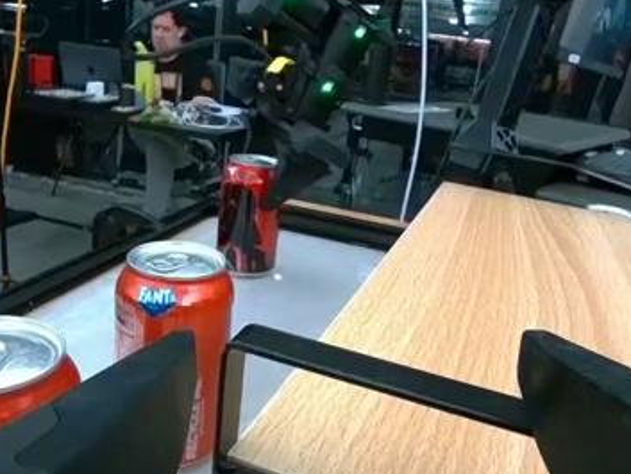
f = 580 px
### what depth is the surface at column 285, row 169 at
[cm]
55.7 cm

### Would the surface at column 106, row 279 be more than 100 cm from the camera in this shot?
No

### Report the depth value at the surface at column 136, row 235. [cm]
65.1 cm

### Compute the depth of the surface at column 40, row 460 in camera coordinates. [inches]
2.4 in

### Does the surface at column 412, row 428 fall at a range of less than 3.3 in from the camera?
No

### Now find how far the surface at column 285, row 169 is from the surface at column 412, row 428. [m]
0.422 m

